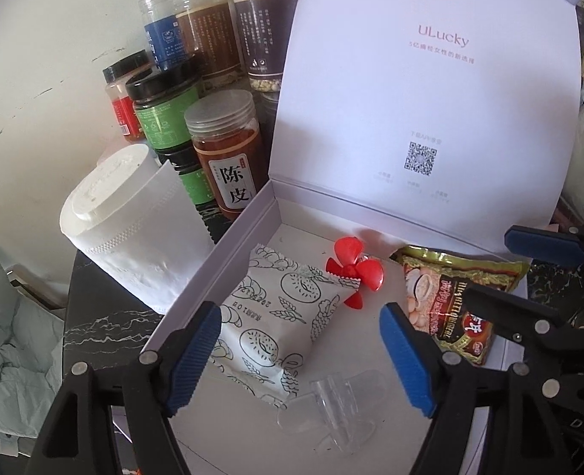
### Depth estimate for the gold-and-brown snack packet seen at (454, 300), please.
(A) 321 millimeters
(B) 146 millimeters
B

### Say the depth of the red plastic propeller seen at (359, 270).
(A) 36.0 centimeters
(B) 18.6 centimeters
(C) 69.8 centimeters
B

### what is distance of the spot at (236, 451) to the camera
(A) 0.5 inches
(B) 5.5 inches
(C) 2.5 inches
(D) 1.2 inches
B

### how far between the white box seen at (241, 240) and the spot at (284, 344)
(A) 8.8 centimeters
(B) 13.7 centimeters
A

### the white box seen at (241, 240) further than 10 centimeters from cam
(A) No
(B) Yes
B

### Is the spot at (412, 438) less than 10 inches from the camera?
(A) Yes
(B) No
A

